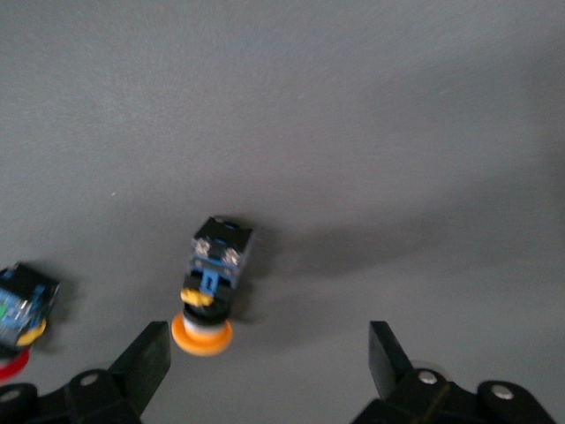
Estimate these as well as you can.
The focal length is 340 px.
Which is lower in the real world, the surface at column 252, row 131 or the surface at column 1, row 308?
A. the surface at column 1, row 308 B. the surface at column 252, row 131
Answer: B.
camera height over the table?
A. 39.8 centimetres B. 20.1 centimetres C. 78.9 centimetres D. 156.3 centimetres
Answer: B.
